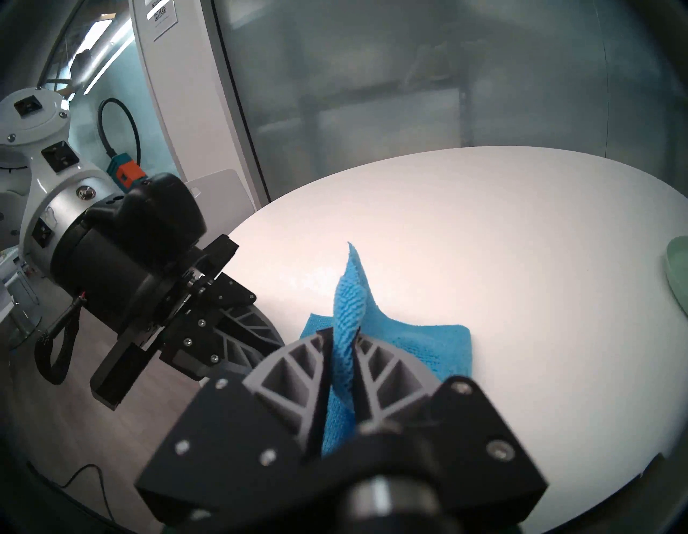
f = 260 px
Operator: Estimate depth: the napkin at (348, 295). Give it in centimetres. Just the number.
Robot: 11.6
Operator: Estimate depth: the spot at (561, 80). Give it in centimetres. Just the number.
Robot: 60.4
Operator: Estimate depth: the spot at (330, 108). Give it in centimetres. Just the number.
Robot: 95.5
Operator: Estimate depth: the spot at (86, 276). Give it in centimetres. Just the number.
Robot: 12.5
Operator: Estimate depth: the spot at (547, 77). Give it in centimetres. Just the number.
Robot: 62.0
